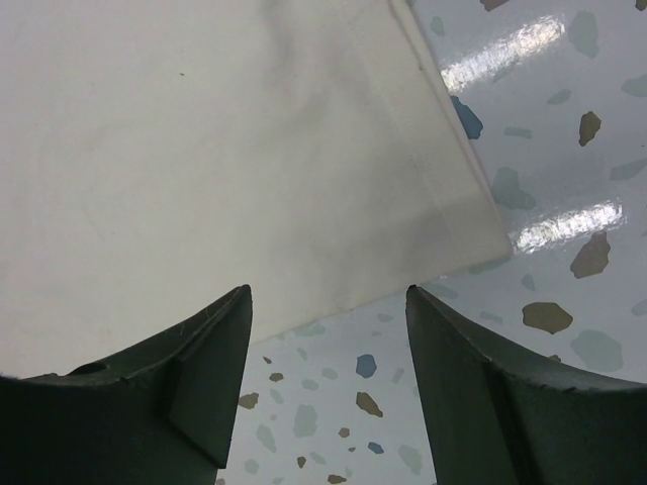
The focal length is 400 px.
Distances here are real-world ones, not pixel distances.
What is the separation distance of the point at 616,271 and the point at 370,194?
0.370ft

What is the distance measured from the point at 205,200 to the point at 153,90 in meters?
0.066

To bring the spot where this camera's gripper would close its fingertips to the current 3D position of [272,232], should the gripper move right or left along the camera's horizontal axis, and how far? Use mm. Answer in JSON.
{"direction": "left", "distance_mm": 31}

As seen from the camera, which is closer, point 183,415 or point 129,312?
point 183,415

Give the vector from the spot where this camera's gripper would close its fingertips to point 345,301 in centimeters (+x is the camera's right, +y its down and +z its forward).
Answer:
(0.9, 1.1, 6.7)

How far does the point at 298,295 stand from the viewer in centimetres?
22.5

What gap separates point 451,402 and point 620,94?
0.139 metres

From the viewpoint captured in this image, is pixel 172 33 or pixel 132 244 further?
pixel 132 244

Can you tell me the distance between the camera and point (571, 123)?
0.523ft

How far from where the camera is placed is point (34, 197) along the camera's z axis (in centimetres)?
27.0

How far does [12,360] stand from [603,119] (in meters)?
0.445

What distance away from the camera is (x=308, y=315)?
8.90 inches

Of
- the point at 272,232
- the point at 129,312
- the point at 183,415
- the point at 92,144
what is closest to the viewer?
the point at 183,415

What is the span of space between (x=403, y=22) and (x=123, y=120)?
0.164 metres

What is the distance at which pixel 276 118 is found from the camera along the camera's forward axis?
0.652ft

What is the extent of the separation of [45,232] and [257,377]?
181 millimetres

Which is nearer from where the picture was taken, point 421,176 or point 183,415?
point 183,415

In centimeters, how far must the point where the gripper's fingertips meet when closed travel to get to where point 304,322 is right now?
8.4

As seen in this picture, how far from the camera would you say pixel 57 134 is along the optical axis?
0.247m

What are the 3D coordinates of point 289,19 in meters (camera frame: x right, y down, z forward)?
(-0.019, -0.106, 0.183)

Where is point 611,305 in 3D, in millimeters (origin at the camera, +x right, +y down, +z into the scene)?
(124, 25, 174)

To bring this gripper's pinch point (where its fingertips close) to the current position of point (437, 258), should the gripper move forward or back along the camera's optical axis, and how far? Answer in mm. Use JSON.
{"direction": "forward", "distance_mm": 44}

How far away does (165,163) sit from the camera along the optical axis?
0.228 metres

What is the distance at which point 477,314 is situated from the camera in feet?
0.639

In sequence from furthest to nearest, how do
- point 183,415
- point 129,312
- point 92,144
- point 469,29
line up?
point 129,312
point 92,144
point 469,29
point 183,415

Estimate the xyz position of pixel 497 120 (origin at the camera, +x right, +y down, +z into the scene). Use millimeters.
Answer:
(71, -54, 168)

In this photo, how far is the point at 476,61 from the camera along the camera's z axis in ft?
0.537
